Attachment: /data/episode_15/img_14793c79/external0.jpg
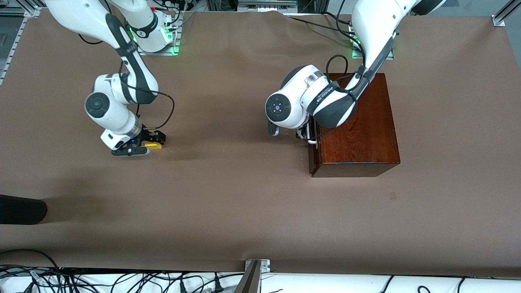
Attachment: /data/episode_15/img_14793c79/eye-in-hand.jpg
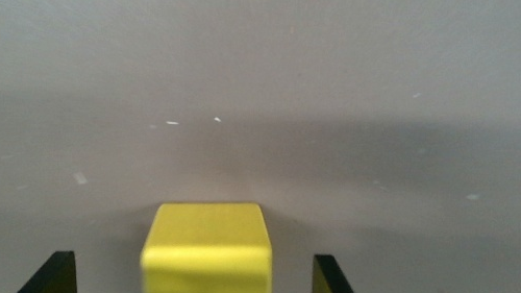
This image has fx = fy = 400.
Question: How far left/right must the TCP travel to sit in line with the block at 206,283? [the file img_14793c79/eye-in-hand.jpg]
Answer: Should be 0.004 m to the right.

